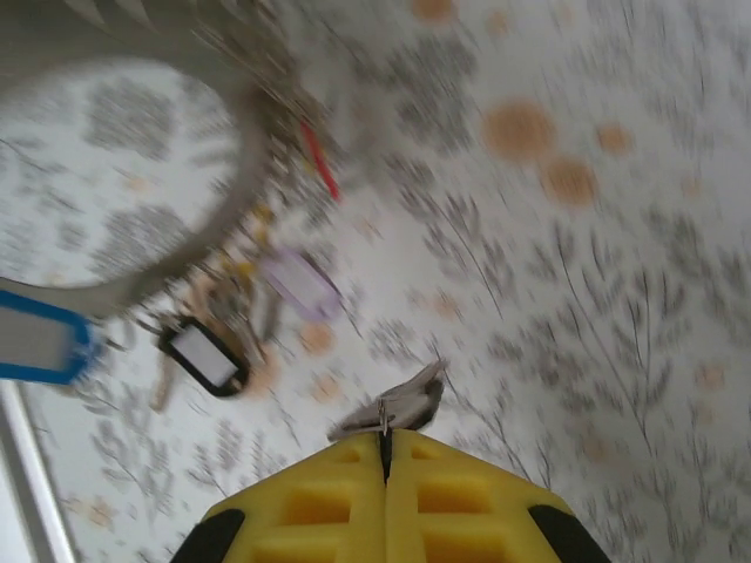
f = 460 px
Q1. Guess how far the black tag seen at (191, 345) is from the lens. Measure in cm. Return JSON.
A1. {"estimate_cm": 23.6}

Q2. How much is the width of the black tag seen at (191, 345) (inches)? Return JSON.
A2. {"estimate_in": 0.9}

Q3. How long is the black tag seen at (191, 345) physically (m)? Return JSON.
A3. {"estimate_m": 0.051}

